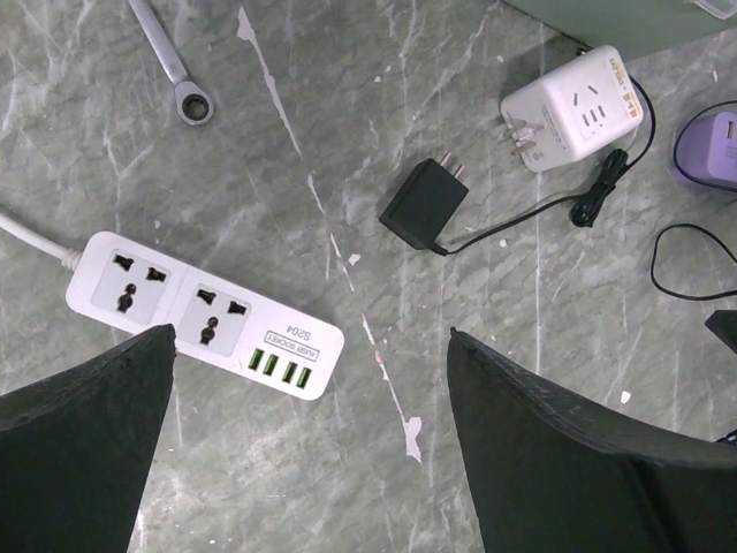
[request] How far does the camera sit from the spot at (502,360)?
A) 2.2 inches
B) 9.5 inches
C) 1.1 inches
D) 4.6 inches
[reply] D) 4.6 inches
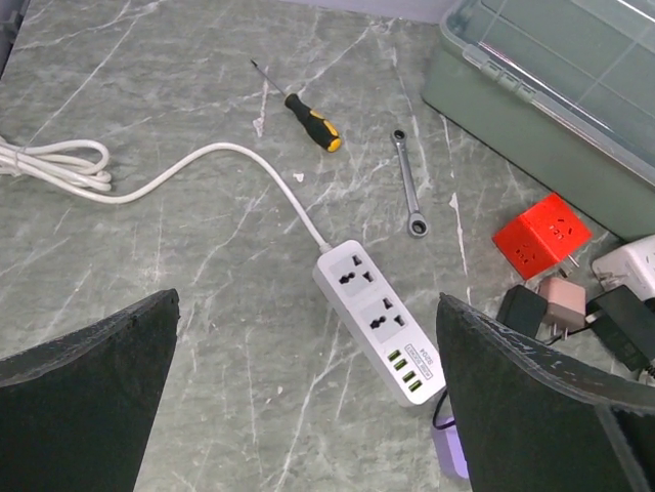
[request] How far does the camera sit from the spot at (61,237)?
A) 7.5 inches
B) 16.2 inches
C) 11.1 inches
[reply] B) 16.2 inches
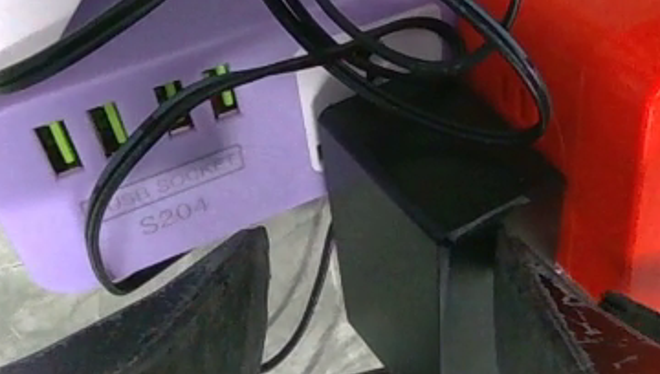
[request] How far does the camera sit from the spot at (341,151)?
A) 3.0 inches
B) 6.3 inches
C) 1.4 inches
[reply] B) 6.3 inches
